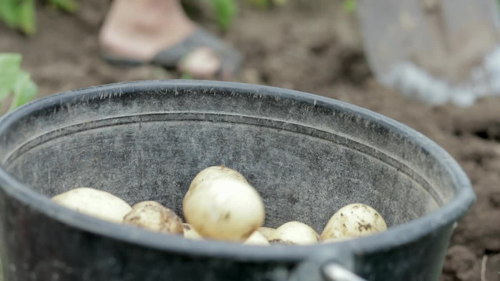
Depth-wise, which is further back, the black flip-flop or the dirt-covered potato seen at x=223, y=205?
black flip-flop
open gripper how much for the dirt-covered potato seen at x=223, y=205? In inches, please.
2.0
